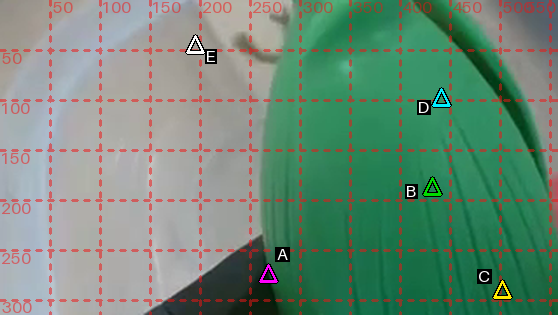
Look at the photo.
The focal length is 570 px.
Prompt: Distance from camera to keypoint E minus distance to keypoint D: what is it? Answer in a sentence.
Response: Subtracting the depth of keypoint D from that of keypoint E gives 0.141 meters.

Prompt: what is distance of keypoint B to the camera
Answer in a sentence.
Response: Relative to the camera, keypoint B sits at a depth of 0.069 meters.

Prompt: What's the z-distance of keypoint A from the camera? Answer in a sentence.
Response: The estimated depth of keypoint A from the camera is 0.089 meters.

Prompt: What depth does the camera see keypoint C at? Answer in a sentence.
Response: The distance from the camera to keypoint C comes out to 0.070 meters.

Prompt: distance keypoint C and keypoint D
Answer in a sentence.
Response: A straight line from keypoint C to keypoint D would be 0.026 meters long.

